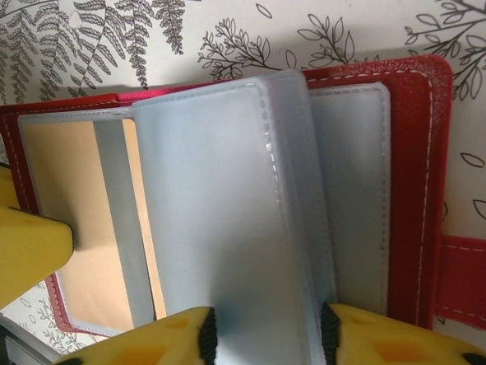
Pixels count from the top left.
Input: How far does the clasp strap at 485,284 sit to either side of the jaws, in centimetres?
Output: Right 5.2 cm.
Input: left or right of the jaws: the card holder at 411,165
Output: Right.
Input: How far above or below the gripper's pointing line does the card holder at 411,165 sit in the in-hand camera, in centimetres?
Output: Up 4.7 cm.
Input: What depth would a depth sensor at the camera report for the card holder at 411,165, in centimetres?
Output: About 7.4 cm.
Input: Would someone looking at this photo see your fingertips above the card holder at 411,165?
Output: No.
